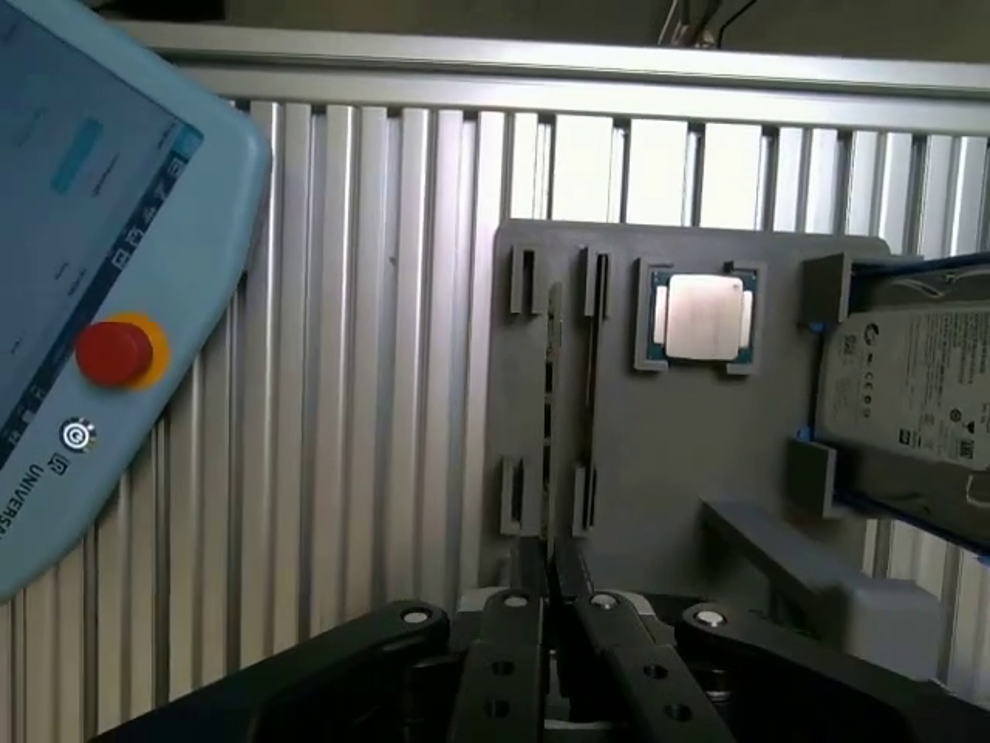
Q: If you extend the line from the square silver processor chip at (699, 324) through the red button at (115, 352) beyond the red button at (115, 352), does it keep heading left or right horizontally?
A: left
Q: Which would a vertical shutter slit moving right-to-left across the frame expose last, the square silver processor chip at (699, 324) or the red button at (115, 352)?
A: the red button
